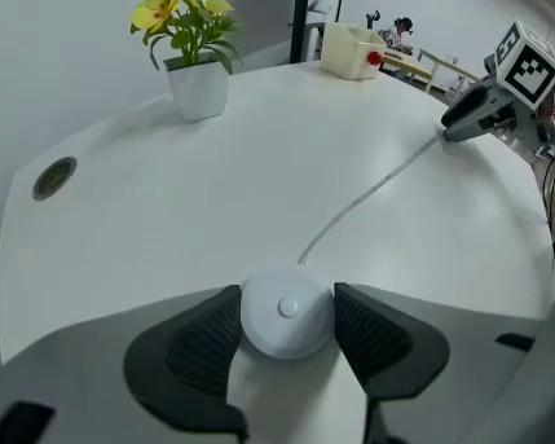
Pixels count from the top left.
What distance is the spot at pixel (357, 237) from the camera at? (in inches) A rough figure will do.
I'd say 6 in.
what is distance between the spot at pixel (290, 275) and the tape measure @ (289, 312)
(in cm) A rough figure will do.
Roughly 2 cm.
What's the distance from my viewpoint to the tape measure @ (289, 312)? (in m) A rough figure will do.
The tape measure @ (289, 312) sits about 0.09 m away.
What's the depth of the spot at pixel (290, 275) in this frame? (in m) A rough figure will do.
Approximately 0.10 m.
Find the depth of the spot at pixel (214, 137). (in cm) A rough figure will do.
Close to 20 cm.
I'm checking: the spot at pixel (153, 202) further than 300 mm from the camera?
no
